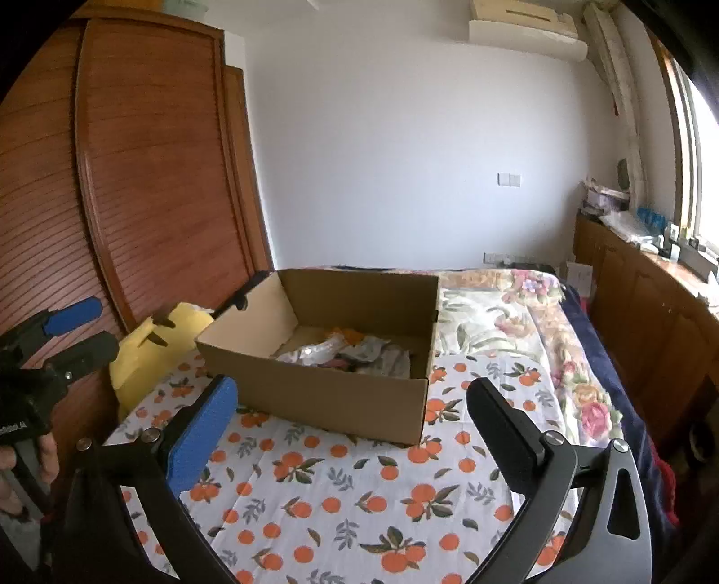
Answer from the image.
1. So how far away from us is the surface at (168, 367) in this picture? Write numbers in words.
sixty centimetres
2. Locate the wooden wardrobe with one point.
(135, 180)
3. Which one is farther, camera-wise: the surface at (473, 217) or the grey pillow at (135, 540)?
not visible
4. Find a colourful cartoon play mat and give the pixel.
not in view
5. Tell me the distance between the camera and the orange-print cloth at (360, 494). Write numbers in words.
twenty-five centimetres
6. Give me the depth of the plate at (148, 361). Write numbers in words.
no plate visible
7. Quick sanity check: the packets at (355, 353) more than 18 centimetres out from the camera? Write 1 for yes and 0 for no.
1
